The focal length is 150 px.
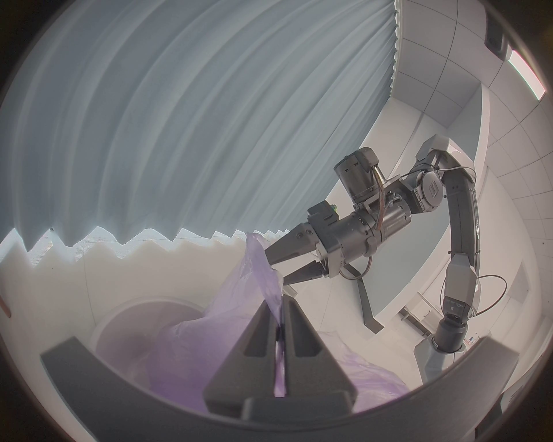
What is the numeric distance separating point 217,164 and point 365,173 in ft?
1.91

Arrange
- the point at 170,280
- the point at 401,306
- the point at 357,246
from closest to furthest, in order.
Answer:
the point at 357,246
the point at 170,280
the point at 401,306

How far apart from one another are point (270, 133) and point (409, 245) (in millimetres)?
1526

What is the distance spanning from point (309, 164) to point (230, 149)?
0.71 m

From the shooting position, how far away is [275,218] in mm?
1266

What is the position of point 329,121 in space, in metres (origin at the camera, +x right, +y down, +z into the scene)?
(0.378, -0.715, 0.905)

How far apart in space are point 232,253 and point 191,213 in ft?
1.04

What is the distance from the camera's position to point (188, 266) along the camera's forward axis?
0.56 metres

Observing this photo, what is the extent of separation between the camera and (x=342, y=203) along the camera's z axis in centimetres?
196.8

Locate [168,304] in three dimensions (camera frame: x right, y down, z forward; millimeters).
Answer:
(-182, 141, 196)

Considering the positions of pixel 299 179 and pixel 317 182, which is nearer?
pixel 299 179

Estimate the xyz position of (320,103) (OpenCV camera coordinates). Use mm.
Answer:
(259, -688, 709)

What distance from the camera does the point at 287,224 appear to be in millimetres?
1538

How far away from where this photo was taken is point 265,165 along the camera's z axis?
76.6 cm

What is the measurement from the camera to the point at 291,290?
829 mm

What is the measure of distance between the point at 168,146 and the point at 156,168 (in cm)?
8.2

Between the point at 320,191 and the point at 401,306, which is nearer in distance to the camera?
the point at 401,306

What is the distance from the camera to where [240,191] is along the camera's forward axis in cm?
76.4

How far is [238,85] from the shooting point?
399mm

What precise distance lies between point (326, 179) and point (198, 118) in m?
1.44

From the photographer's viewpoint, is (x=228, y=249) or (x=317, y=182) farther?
(x=317, y=182)

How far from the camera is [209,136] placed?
452mm

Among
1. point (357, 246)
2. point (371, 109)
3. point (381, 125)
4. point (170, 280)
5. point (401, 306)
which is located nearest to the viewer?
point (357, 246)
